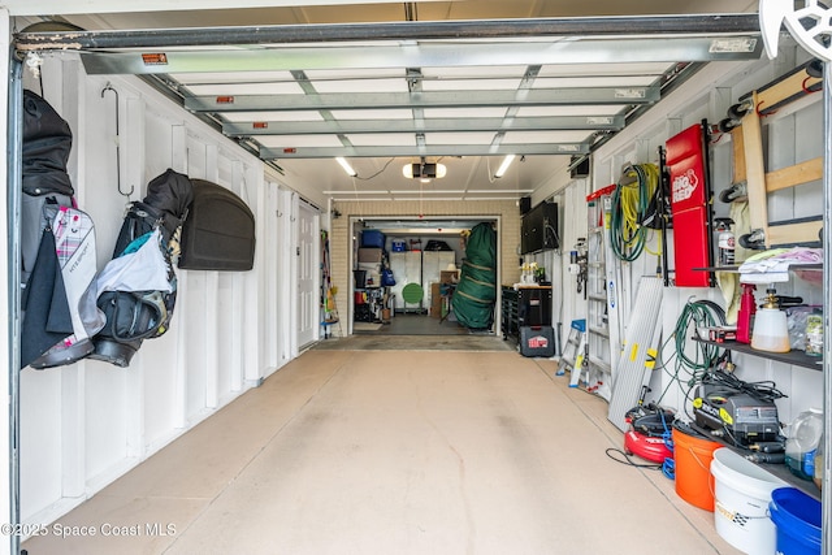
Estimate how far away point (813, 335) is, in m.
1.598
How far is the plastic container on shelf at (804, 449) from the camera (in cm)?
164.6
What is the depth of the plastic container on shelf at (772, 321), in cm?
174.7
